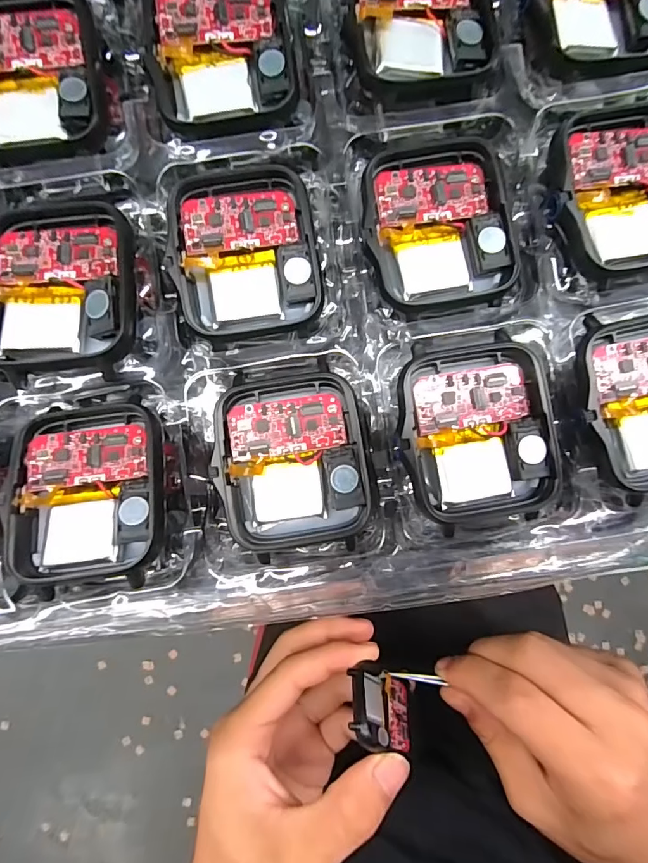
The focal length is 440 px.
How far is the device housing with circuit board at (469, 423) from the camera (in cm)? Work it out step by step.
Edge pixels: (479, 344), (479, 528)
Physical size: about 4.7 cm
Apparent size = 528 - 344 = 184 px
Distance = focal length * physical size / apparent size = 440 * 4.7 / 184 = 11.2 cm
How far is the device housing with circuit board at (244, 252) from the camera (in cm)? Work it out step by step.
Edge pixels: (243, 169), (243, 335)
Physical size: about 4.4 cm
Apparent size = 335 - 169 = 166 px
Distance = focal length * physical size / apparent size = 440 * 4.4 / 166 = 11.7 cm
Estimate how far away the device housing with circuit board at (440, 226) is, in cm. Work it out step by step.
Edge pixels: (440, 144), (440, 307)
Physical size: about 4.3 cm
Apparent size = 307 - 144 = 163 px
Distance = focal length * physical size / apparent size = 440 * 4.3 / 163 = 11.6 cm
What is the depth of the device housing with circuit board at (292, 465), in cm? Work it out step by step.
Edge pixels: (286, 367), (285, 549)
Physical size: about 4.8 cm
Apparent size = sqrt((286 - 285)^2 + (549 - 367)^2) = 182 px
Distance = focal length * physical size / apparent size = 440 * 4.8 / 182 = 11.6 cm
